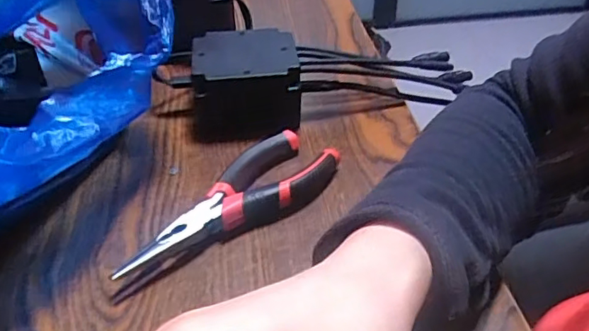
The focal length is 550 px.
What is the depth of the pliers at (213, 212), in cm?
33.4
